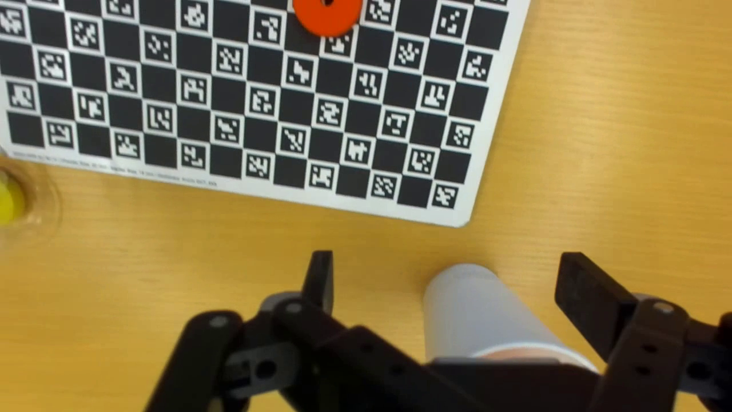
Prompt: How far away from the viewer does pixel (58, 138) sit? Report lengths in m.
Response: 0.257 m

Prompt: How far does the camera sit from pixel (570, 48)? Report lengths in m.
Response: 0.250 m

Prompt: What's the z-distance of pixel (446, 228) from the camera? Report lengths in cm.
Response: 28.7 cm

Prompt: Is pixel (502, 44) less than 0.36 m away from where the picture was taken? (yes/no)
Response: yes

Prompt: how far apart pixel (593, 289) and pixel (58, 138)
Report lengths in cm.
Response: 29.7 cm

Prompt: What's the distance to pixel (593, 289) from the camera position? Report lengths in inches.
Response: 5.3 in

